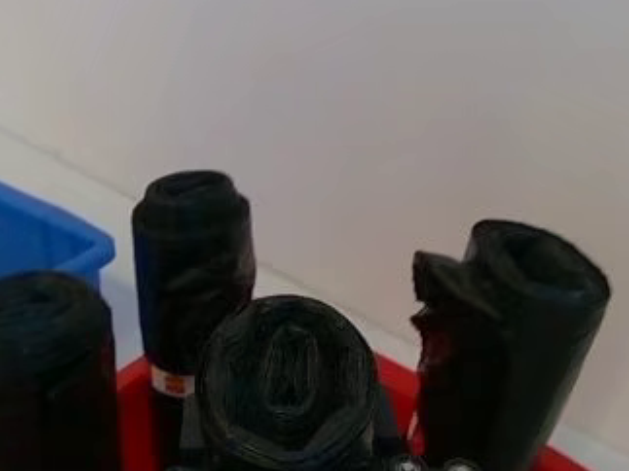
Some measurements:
camera to the spot at pixel (168, 370) distance pls
0.276 m.
Find the depth of the spot at pixel (478, 131).
0.366 m.
What's the z-distance of the spot at pixel (441, 362) from the camera?
0.240 m.
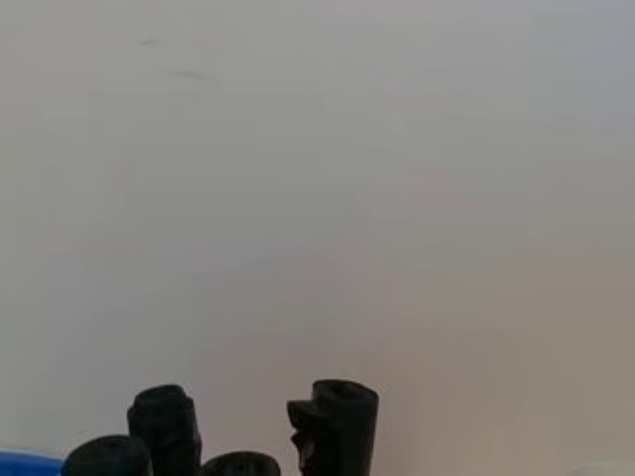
camera to the spot at pixel (25, 14) distance pls
0.632 m.
Find the depth of the spot at pixel (359, 36).
0.534 m.
What's the z-distance of the spot at pixel (141, 82) from the camera?
0.607 m.
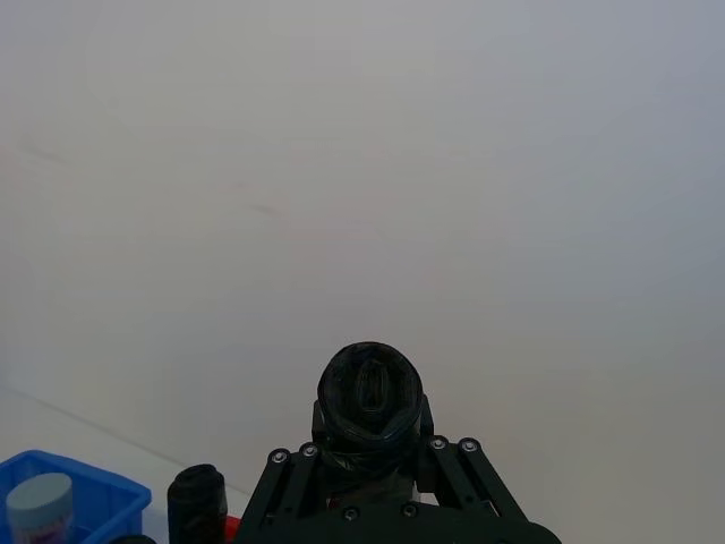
camera to the spot at pixel (133, 184) distance pls
0.532 m.
Find the depth of the spot at pixel (364, 105).
0.390 m.
What's the z-distance of the spot at pixel (700, 280) from the camera?
0.303 m.
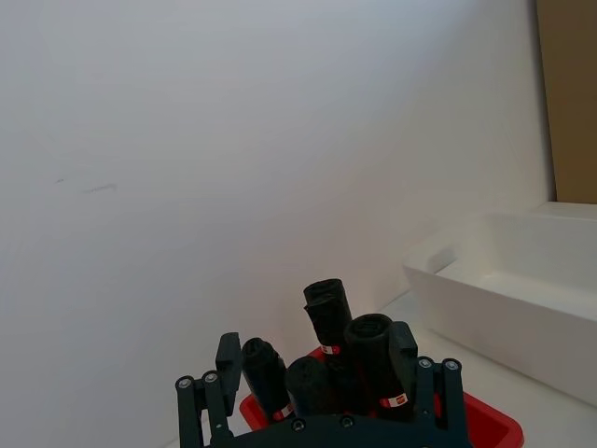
camera to the spot at pixel (410, 384) distance pls
0.148 m.
Find the depth of the spot at pixel (77, 300).
0.422 m.
What's the z-distance of the spot at pixel (239, 118) from the camera?
0.493 m.
